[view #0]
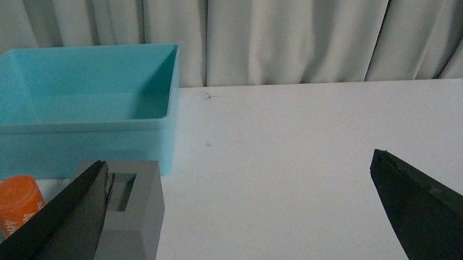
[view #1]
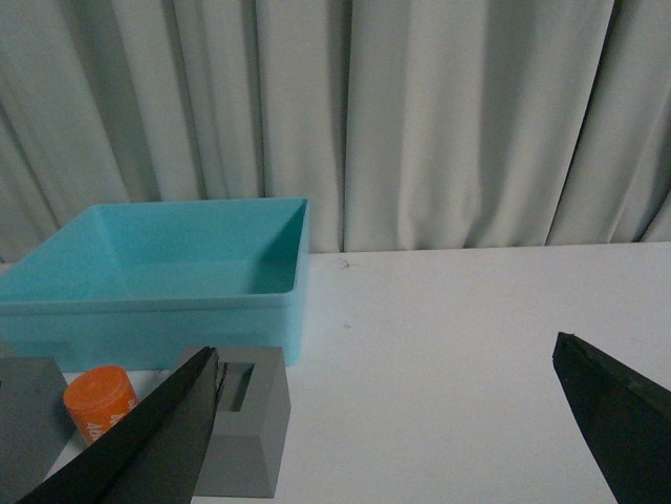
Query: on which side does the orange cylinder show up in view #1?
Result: left
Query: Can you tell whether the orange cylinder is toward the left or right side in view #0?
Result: left
